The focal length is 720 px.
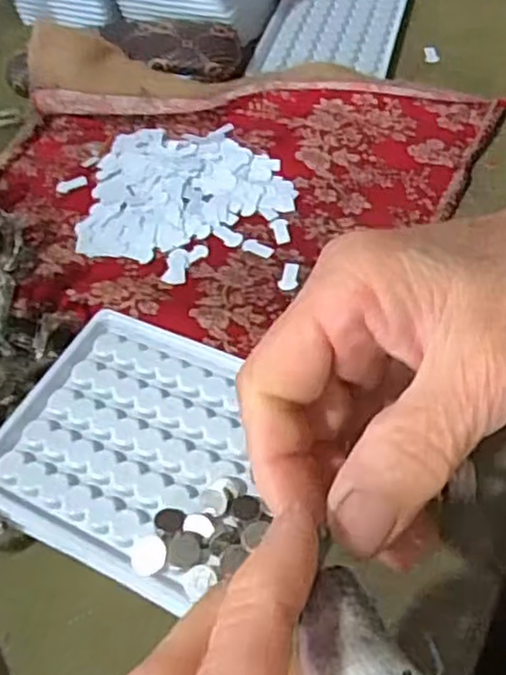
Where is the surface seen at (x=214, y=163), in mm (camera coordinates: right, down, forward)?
(-22, -100, 408)

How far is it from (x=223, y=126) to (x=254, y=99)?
2.5 cm

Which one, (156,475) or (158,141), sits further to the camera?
(158,141)

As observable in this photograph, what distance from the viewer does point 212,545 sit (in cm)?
26.6

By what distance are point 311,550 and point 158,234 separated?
10.14 inches

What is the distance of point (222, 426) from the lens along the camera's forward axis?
29.9 cm

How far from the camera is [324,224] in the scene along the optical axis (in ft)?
1.240

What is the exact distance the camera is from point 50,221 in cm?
41.1

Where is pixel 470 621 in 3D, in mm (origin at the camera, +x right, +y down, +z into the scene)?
(76, 98, 261)

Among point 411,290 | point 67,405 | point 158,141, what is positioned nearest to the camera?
point 411,290

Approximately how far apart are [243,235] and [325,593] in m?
0.242

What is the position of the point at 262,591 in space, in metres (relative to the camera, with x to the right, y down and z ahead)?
(0.002, 0.050, 0.149)

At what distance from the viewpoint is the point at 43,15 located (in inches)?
21.59

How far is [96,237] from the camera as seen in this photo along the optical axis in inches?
15.50

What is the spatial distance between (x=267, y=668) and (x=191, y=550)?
0.129 m

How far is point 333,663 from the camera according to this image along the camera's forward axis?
0.157m

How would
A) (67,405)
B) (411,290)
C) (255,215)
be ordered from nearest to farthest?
(411,290), (67,405), (255,215)

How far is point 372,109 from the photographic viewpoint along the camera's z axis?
41.2 centimetres

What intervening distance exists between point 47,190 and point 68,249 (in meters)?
0.057

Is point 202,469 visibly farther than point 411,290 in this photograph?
Yes

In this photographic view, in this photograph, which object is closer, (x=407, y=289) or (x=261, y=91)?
(x=407, y=289)

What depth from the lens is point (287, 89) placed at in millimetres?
430

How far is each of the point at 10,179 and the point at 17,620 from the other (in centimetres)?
25.6
